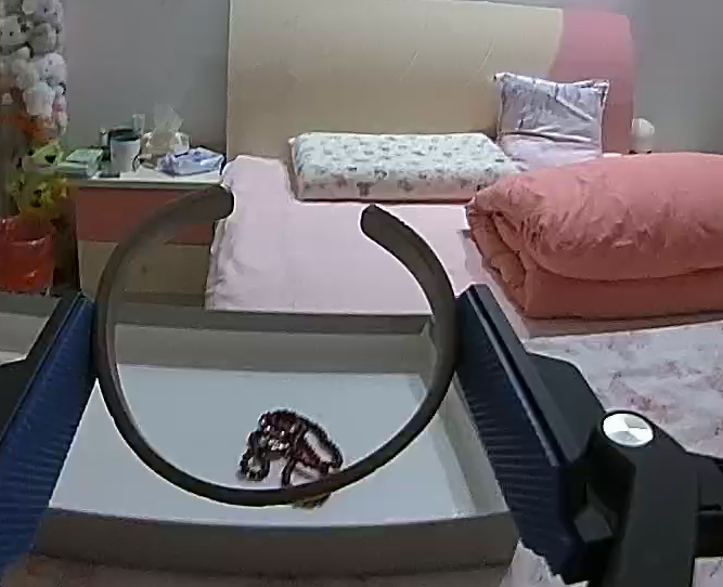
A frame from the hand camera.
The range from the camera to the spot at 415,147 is 201.7 centimeters.
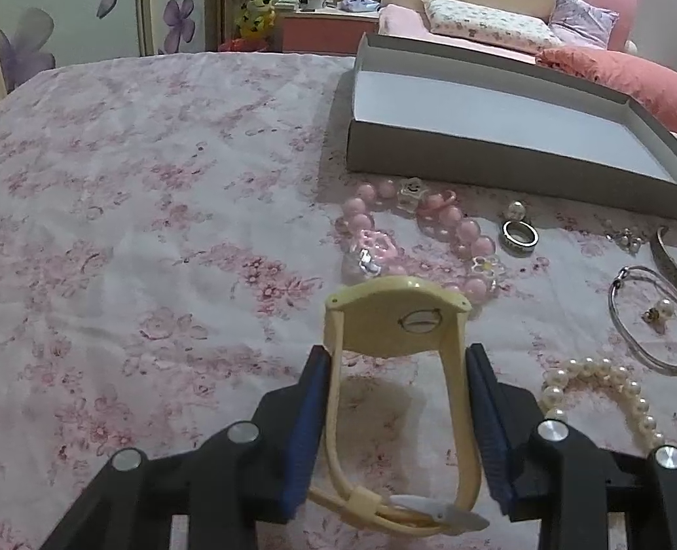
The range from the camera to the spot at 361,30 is 161.0 centimeters.
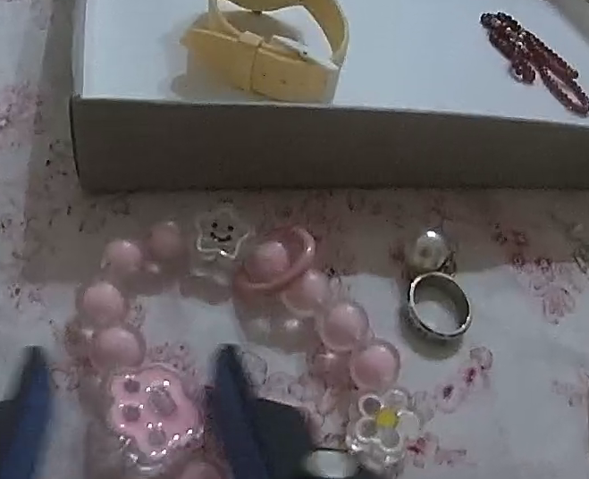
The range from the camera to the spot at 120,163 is 14.4 centimeters.
